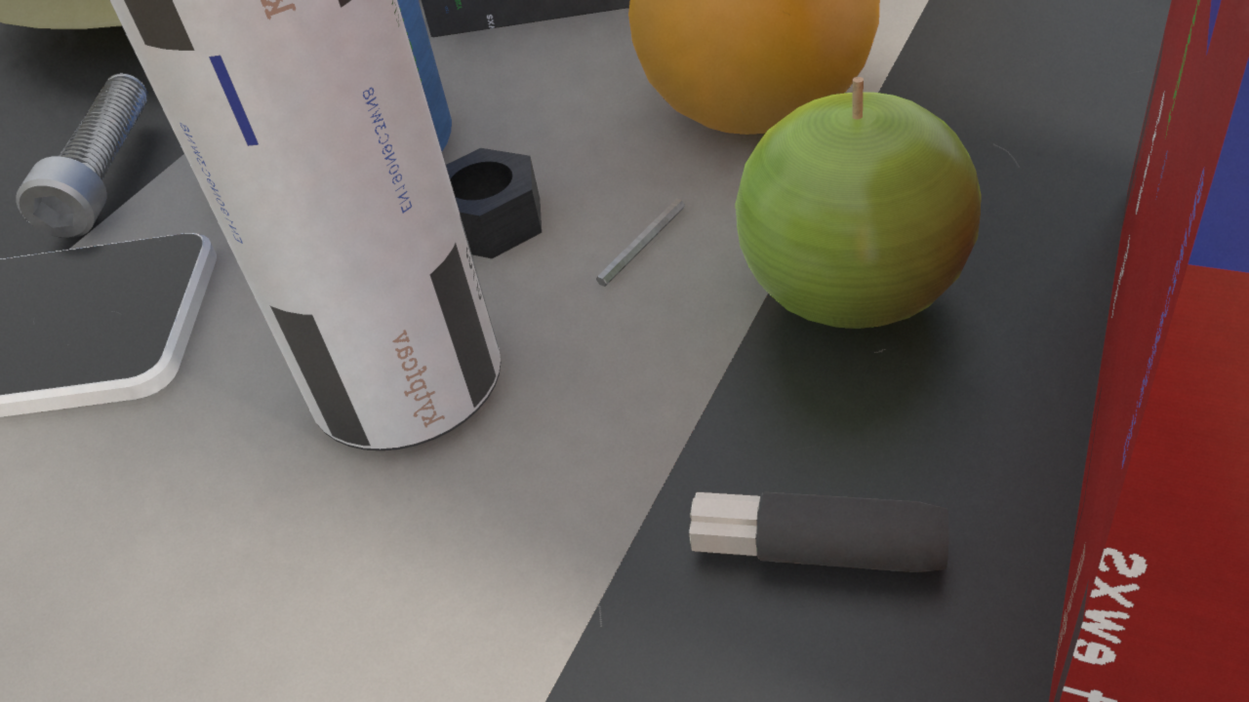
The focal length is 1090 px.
The camera is separated from the nut at pixel <500, 212> by 0.330 m.
The camera's distance to the spot at pixel <836, 309> comes out to 0.271 m.
The z-distance from the camera to the plug at pixel <823, 530> is 0.235 m.
In the real scene, the plug at pixel <823, 530> and the spot at pixel <719, 533> are separated by 0.023 m, point to point.
Going straight from the bolt at pixel <81, 167> to the nut at pixel <500, 212> covers 0.153 m.
Of the bolt at pixel <81, 167> and the spot at pixel <1086, 241>, the one farther from the camera is the bolt at pixel <81, 167>.
The spot at pixel <786, 647> appears at a camera distance of 0.230 m.
